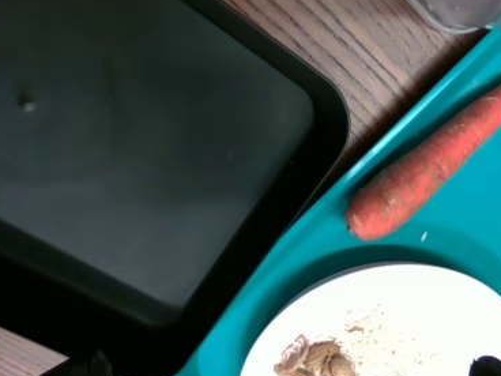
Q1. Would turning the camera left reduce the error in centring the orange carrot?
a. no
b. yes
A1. a

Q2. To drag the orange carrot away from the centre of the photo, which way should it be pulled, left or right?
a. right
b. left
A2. a

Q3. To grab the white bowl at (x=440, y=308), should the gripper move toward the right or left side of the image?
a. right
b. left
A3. a

